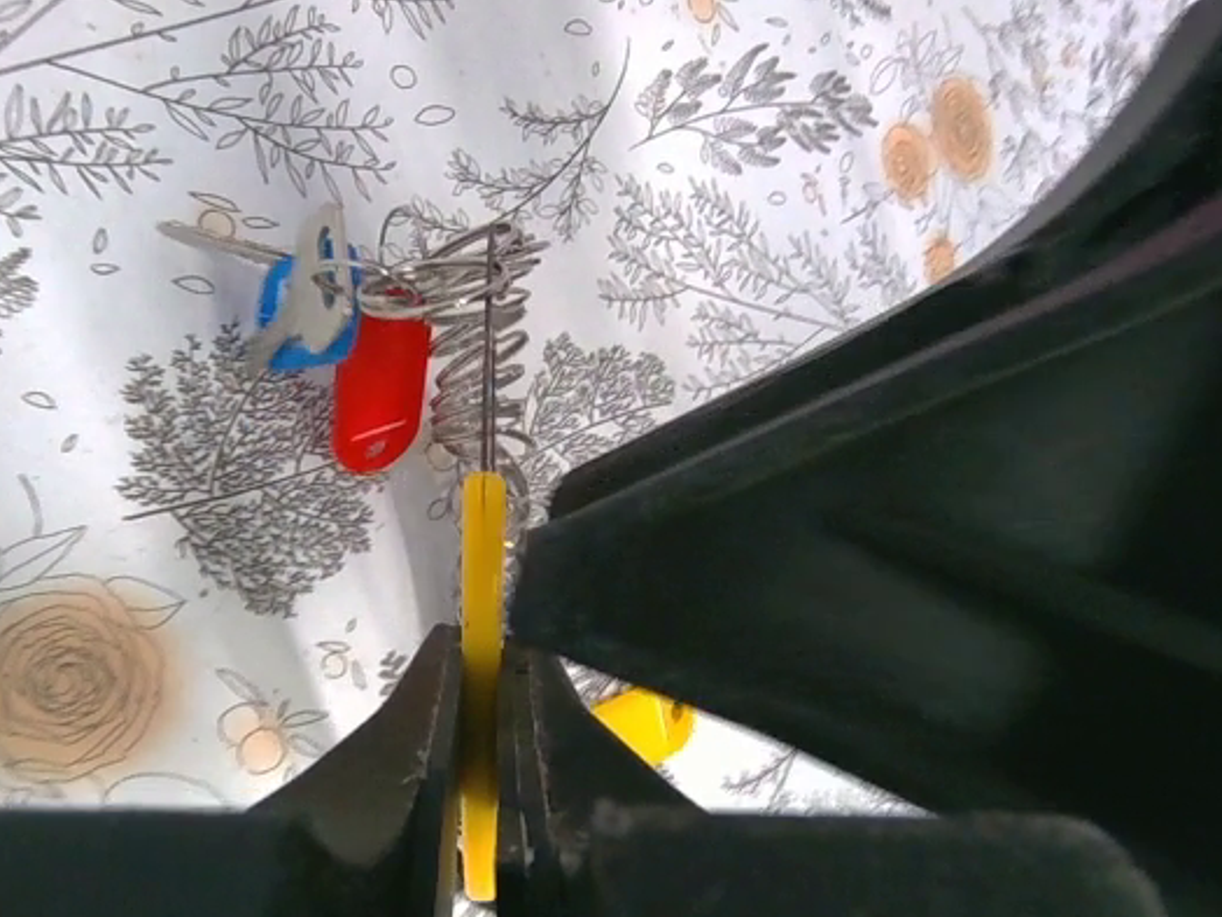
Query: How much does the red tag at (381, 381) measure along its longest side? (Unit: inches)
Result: The estimated length of the red tag at (381, 381) is 1.3 inches.
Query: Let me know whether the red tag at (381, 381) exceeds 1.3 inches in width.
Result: No
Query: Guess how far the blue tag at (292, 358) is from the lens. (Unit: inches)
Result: The blue tag at (292, 358) lies at roughly 7.6 inches from the camera.
